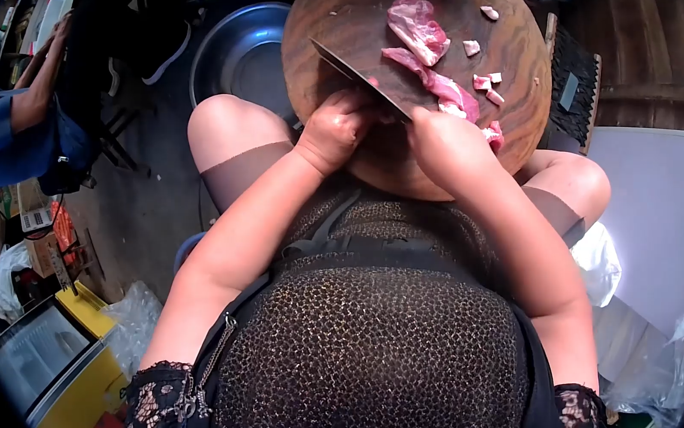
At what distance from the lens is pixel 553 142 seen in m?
0.649

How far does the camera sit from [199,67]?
23.24 inches

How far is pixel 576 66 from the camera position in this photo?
39.7cm

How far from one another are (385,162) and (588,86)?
0.624 metres

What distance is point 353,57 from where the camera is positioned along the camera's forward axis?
349 mm

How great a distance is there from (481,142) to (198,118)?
36.6 cm

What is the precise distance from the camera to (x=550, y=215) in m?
0.316

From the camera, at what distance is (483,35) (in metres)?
0.314

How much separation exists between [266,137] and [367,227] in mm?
191

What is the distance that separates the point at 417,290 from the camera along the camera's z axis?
0.672 feet

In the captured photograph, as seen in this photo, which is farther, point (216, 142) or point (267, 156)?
point (267, 156)

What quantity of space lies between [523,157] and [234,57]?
2.610 ft

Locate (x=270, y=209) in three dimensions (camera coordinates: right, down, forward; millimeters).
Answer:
(-84, -4, 303)

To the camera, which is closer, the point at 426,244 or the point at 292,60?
the point at 426,244

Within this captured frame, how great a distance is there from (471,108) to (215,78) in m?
0.694

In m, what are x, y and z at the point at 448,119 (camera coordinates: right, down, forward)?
(0.112, -0.099, 0.249)

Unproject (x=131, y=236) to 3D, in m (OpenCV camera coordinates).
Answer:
(-0.872, 0.116, 0.830)

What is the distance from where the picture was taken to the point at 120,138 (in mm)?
664

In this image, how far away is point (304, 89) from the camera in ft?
1.175

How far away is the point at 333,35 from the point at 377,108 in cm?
14.2
